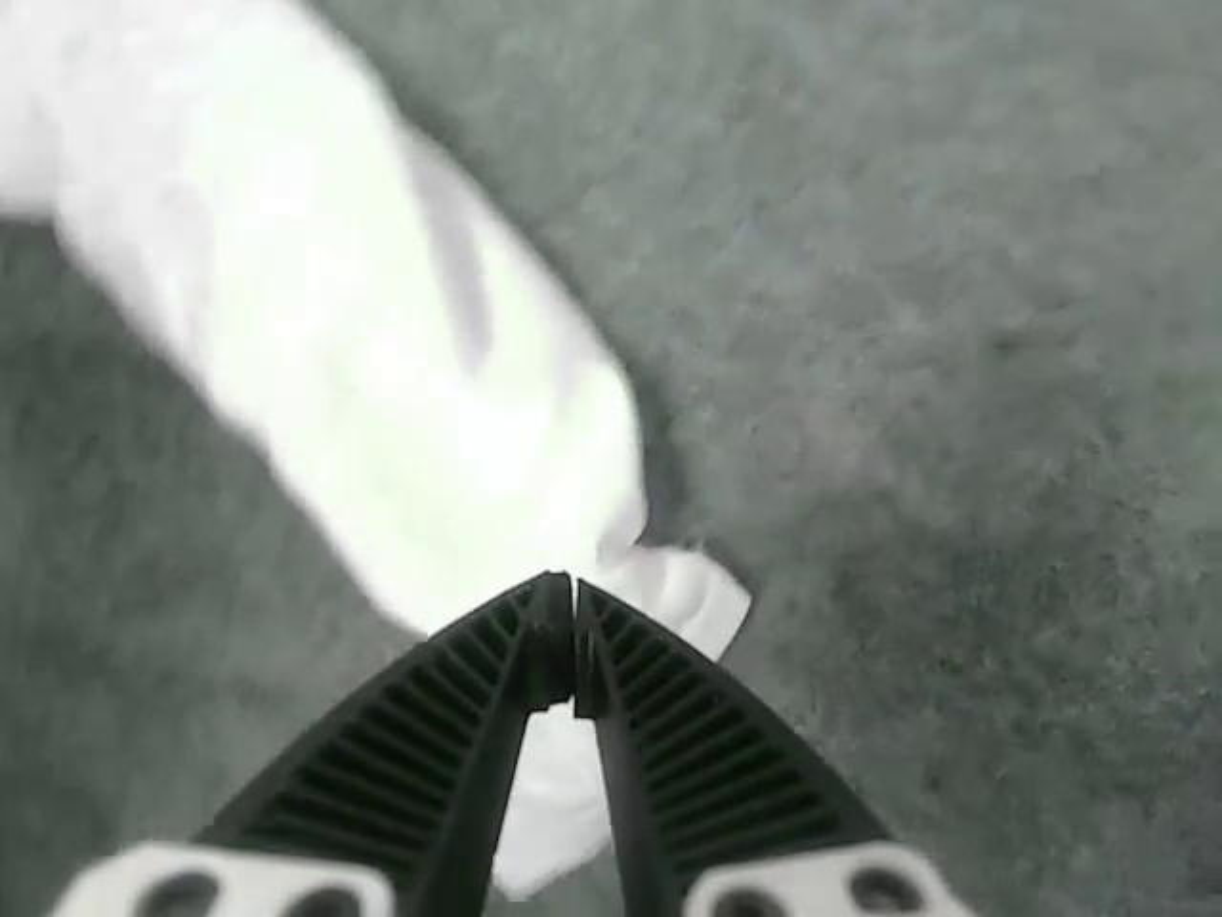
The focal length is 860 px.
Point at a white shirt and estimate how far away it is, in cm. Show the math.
Location: (384, 365)
Opposite edges: (247, 436), (489, 204)
Apparent span = sqrt((489 - 247)^2 + (436 - 204)^2) = 335 px
Real span ≈ 9.8 cm
Depth = focal length * real span / apparent span = 860 * 9.8 / 335 = 25.2 cm
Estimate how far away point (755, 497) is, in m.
0.255
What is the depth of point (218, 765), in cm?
23.1
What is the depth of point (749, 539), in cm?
25.2
